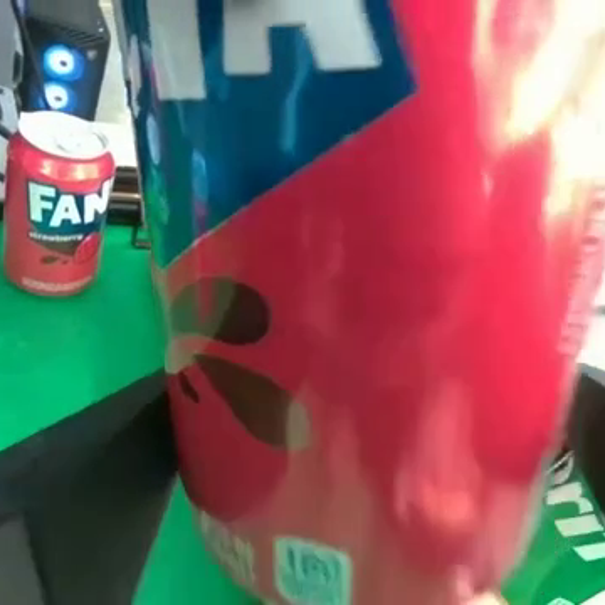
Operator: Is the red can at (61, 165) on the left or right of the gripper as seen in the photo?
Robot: Pretty sure it's left.
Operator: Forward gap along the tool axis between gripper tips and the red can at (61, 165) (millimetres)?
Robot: 249 mm in the pointing direction.
